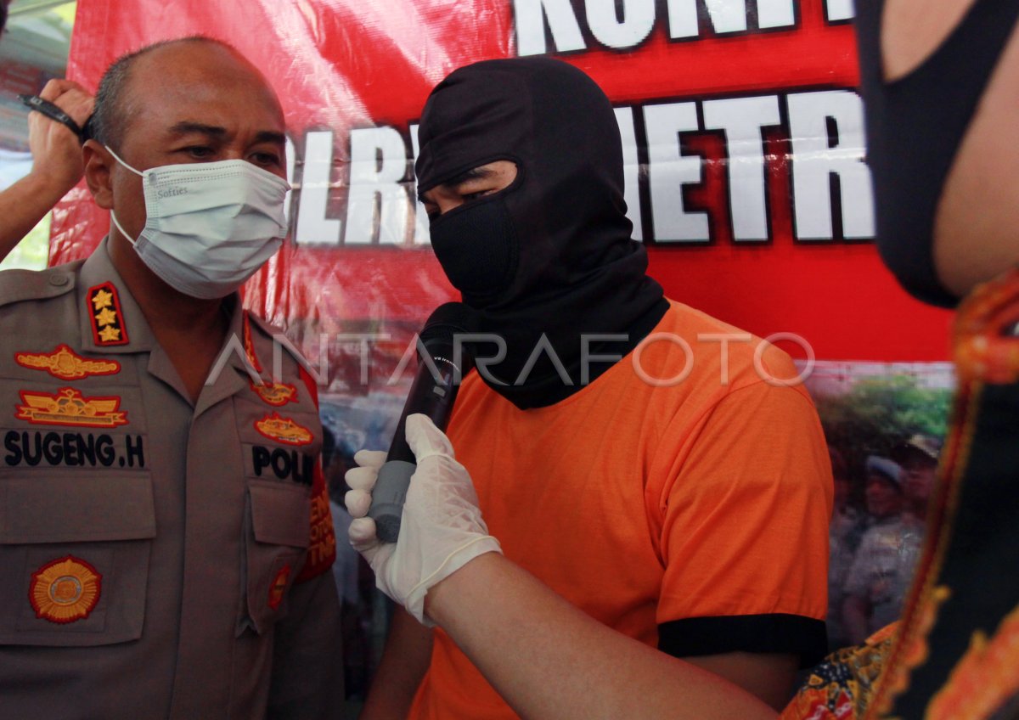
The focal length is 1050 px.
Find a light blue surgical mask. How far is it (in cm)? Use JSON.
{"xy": [209, 223], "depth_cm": 102.5}
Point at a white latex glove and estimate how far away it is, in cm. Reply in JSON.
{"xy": [422, 519], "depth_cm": 73.0}
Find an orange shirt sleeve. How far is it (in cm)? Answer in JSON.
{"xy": [748, 514], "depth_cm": 73.2}
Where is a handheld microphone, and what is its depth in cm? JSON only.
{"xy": [423, 400], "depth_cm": 82.1}
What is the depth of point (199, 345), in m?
1.08
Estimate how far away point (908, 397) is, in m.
0.99
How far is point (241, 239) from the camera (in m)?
1.05
